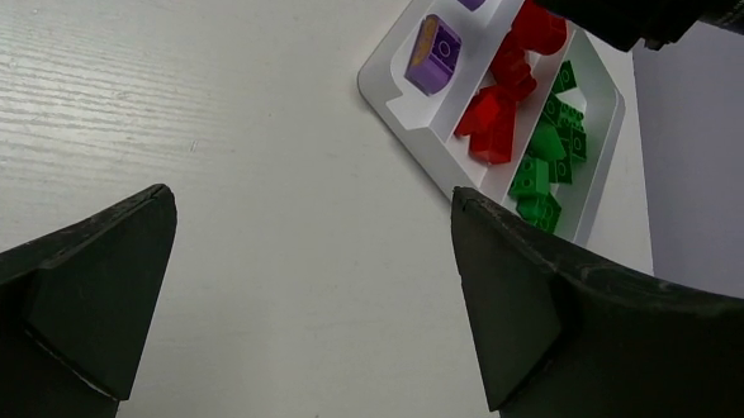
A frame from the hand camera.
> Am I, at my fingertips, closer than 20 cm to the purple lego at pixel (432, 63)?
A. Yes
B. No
B.
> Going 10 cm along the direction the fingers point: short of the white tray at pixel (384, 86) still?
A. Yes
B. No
A.
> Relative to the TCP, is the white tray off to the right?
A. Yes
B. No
A.
